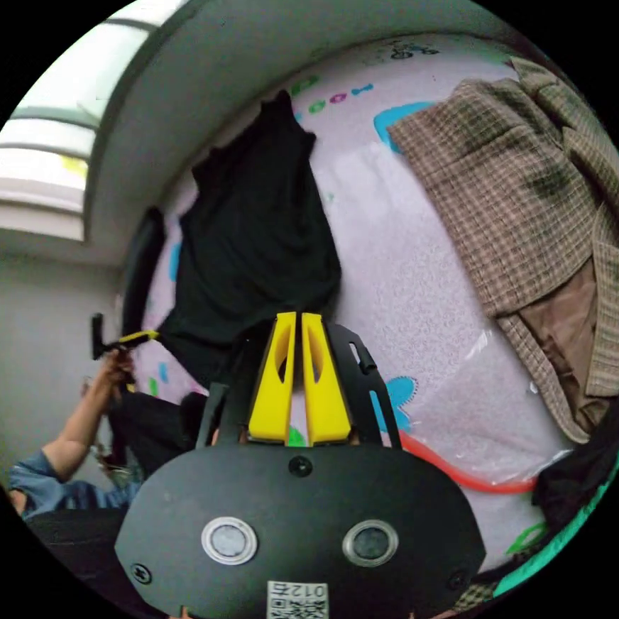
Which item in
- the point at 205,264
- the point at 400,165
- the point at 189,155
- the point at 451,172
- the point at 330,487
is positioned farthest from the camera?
the point at 189,155

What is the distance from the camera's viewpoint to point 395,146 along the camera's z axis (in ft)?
0.582

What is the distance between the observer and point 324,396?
0.228 ft

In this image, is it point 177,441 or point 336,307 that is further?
point 177,441

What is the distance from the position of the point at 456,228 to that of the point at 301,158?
22.8cm

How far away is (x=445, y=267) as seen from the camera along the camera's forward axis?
155 millimetres

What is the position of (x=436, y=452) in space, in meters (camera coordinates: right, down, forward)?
(0.125, 0.138, 0.140)

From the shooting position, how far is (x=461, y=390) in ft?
0.452

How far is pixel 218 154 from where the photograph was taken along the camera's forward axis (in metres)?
0.368

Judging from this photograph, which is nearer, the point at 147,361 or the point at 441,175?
the point at 441,175

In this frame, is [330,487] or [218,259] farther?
[218,259]

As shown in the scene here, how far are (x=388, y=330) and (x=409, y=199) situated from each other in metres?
0.137

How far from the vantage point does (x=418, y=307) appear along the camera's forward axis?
16.6cm

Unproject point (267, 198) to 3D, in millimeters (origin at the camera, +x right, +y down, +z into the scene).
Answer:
(-63, -171, 273)

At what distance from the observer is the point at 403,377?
0.551 feet

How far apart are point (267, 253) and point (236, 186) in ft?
0.634

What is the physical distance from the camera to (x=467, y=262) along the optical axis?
0.136m

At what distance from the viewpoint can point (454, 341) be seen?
0.481 ft

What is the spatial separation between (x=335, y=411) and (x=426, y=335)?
13.7 centimetres

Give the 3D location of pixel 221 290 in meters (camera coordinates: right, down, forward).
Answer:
(-0.147, -0.032, 0.308)

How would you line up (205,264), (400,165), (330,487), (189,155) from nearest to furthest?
(330,487)
(400,165)
(205,264)
(189,155)

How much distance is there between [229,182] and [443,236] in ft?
1.296

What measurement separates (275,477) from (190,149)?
847mm
